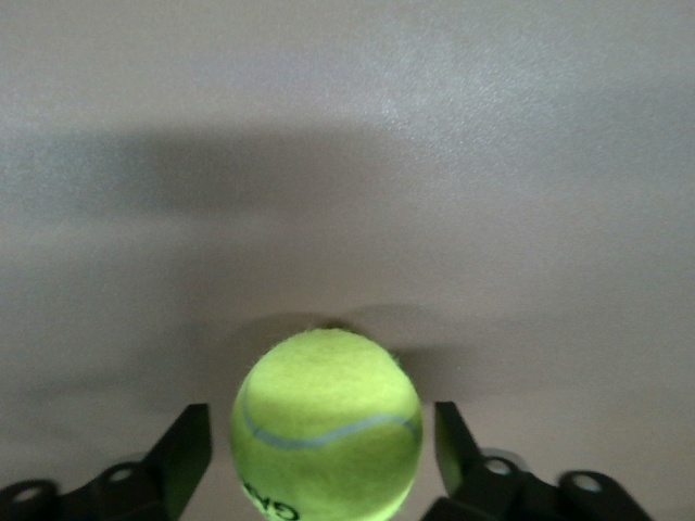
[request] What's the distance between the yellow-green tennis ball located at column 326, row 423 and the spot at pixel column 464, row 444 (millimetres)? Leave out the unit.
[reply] 40
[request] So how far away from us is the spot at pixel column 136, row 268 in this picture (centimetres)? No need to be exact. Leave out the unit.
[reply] 16
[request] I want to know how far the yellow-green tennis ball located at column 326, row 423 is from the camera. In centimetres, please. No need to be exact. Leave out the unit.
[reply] 12
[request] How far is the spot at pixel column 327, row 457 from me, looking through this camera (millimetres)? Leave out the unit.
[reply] 116
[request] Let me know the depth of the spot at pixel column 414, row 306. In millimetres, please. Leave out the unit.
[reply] 172
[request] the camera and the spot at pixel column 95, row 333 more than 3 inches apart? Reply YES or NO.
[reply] YES
